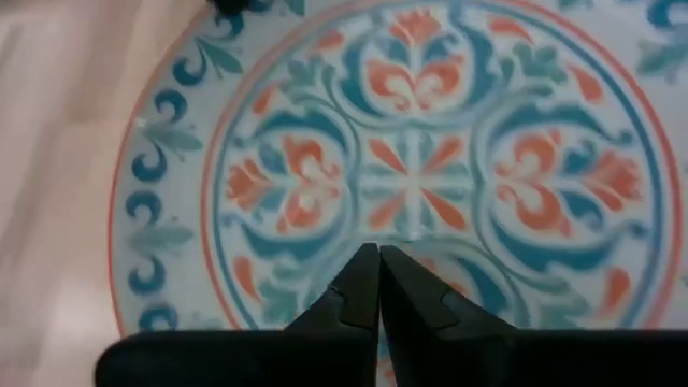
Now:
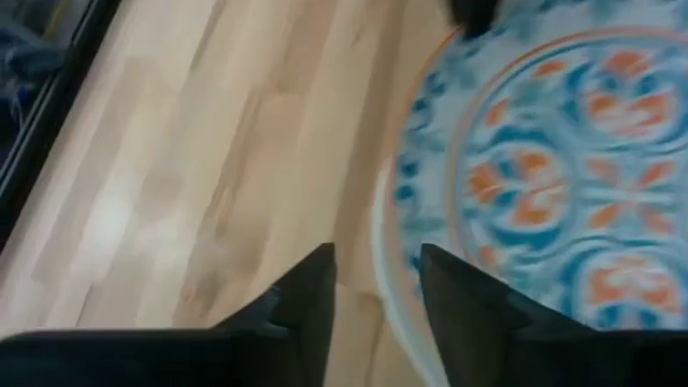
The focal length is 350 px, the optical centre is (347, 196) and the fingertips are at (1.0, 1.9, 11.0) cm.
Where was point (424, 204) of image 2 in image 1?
[167, 214]
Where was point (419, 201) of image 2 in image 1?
[161, 210]
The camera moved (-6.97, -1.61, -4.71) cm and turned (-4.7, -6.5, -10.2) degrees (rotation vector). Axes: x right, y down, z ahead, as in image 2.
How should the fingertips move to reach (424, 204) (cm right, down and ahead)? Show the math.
Same point in image 1: (167, 214)
Lens distortion: small
Without the rotation = (167, 214) rotated by (4.7, 6.5, 10.2) degrees = (216, 158)
Shift in x = 216 - 424 = -208 px
Pixels from centre = 216 - 347 = -131 px
Depth = (focal length * move right - pixels from centre * move ahead) / shift = (350 * (-6.97) - (-131) * (-4.71)) / (-208) = (-2439.5 - 617.01) / (-208) = -3056.51 / (-208) = 14.7 cm
Right of the camera = (x - centre x) * depth / focal length = (424 - 347) * 14.7 / 350 = 3.2 cm
Down from the camera = (y - centre y) * depth / focal length = (204 - 196) * 14.7 / 350 = 0.3 cm
Offset = (right, down, depth) - fingertips = (3.2, 0.3, 14.7) - (1.0, 1.9, 11.0) = (2.2, -1.6, 3.7) cm
Between the fingers? no
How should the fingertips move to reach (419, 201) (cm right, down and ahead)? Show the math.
Same point in image 1: (161, 210)
Lens distortion: small
Without the rotation = (161, 210) rotated by (4.7, 6.5, 10.2) degrees = (211, 153)
Shift in x = 211 - 419 = -208 px
Pixels from centre = 211 - 347 = -136 px
Depth = (focal length * move right - pixels from centre * move ahead) / shift = (350 * (-6.97) - (-136) * (-4.71)) / (-208) = (-2439.5 - 640.56) / (-208) = -3080.06 / (-208) = 14.8 cm
Right of the camera = (x - centre x) * depth / focal length = (419 - 347) * 14.8 / 350 = 3.0 cm
Down from the camera = (y - centre y) * depth / focal length = (201 - 196) * 14.8 / 350 = 0.2 cm
Offset = (right, down, depth) - fingertips = (3.0, 0.2, 14.8) - (1.0, 1.9, 11.0) = (2.0, -1.7, 3.8) cm
Between the fingers? no
